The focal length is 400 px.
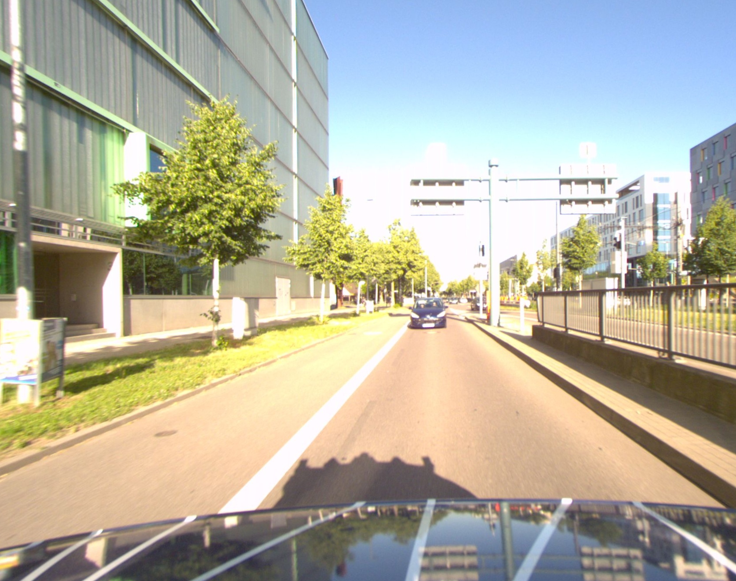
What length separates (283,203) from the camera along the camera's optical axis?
11010 millimetres

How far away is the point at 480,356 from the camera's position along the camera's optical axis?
10.2 meters

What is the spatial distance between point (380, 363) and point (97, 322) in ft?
34.7

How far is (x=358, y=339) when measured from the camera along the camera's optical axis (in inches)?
631

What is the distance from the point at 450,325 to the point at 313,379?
1319 cm

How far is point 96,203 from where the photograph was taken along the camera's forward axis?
14418mm

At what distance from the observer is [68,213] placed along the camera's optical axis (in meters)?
13.5

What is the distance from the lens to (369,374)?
867 centimetres

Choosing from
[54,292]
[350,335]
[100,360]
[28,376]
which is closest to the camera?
[28,376]

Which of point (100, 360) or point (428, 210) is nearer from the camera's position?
point (100, 360)

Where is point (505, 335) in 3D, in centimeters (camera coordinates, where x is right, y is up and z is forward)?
(496, -162, 1360)

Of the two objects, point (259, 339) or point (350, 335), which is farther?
point (350, 335)

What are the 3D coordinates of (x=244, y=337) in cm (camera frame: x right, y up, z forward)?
(-401, -161, 1441)

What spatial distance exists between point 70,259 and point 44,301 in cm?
158

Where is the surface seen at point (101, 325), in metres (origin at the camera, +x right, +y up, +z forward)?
(-8.69, -1.21, 15.09)

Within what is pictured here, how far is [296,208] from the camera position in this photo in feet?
108

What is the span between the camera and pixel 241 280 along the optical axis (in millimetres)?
23819

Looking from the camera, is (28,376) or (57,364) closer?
(28,376)

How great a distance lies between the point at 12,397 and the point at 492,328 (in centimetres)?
1481

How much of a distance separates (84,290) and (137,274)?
8.24 meters

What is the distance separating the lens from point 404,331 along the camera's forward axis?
62.5 feet

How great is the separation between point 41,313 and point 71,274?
1.68 metres

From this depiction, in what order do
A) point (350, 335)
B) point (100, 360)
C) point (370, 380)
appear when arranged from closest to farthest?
point (370, 380)
point (100, 360)
point (350, 335)
